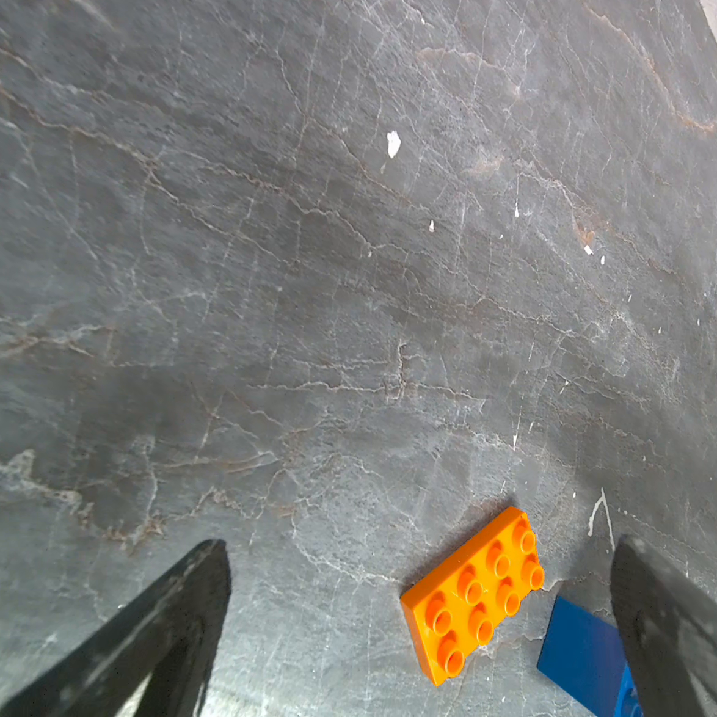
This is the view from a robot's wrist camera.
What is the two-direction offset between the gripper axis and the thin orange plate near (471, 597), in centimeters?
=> Right by 2.1 cm, down by 7.0 cm
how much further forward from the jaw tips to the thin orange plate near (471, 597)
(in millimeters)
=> 37 mm
